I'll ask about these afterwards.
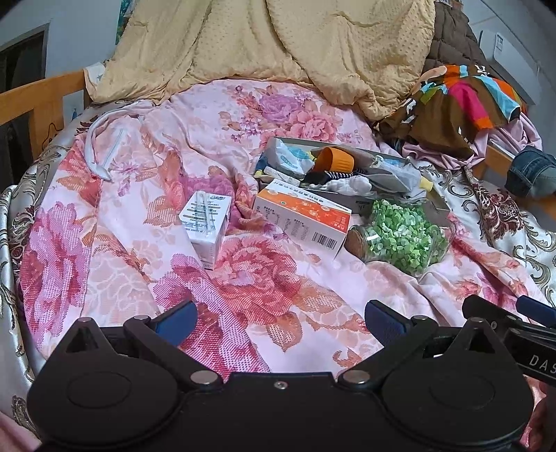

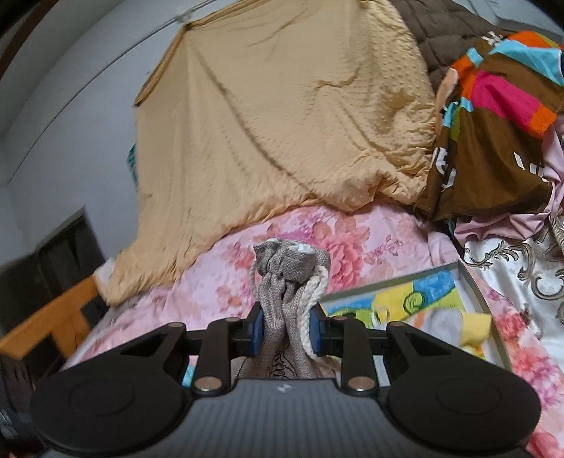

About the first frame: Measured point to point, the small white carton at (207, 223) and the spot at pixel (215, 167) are 190mm apart.
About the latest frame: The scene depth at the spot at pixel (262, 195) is 688mm.
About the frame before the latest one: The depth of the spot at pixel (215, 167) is 426mm.
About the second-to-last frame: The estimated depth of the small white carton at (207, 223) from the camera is 272mm.
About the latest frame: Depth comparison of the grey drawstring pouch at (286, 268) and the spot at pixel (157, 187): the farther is the spot at pixel (157, 187).
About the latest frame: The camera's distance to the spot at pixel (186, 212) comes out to 809mm.
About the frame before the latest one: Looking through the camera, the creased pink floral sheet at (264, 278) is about 264mm away.
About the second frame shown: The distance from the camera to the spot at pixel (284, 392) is 54mm.
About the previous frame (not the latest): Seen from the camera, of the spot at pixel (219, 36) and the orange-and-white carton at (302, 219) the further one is the spot at pixel (219, 36).
